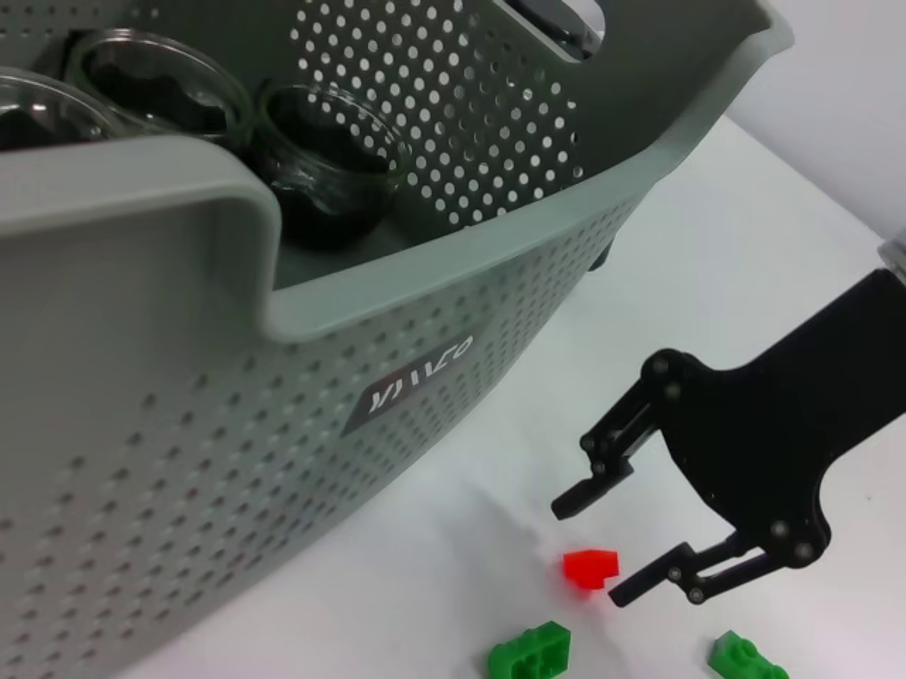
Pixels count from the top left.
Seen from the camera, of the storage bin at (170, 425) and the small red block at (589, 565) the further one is the small red block.
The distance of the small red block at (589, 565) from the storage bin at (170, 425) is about 231 millimeters.
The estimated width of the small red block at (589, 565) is 15 millimeters.
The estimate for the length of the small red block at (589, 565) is 21 millimeters.
